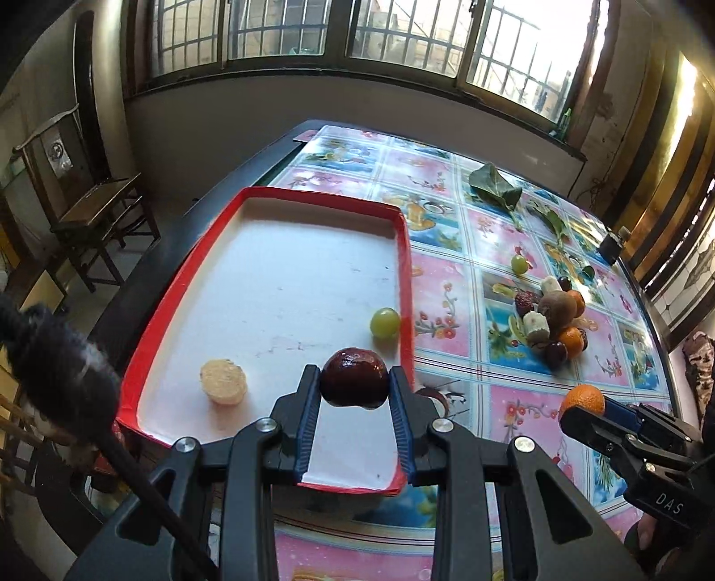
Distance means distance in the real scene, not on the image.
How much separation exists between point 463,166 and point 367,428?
534mm

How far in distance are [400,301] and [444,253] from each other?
0.116 metres

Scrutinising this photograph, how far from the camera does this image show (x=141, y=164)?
1259 millimetres

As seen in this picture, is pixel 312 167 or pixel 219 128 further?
pixel 219 128

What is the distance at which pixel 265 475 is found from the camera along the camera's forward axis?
64mm

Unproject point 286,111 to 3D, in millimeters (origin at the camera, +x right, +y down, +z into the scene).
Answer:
(-333, -930, 1080)

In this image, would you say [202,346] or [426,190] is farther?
[426,190]

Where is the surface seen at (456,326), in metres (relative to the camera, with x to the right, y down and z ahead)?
(0.098, 0.024, 0.251)

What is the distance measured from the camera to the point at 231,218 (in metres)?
0.287

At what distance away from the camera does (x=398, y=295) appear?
262mm

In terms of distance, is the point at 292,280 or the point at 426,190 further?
the point at 426,190

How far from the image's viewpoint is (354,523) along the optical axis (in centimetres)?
13.8

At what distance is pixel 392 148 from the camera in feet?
1.616

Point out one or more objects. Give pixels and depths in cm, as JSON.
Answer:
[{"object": "tray", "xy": [405, 250], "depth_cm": 26.7}, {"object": "pale round slice", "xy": [222, 382], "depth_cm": 16.2}, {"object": "dark plum", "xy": [354, 378], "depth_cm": 11.1}, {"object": "green grape", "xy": [384, 323], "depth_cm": 21.8}]

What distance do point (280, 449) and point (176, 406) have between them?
147 millimetres

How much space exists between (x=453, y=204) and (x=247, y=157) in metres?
1.325

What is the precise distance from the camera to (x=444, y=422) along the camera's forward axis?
0.082 m

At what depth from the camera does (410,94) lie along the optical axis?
0.959 m
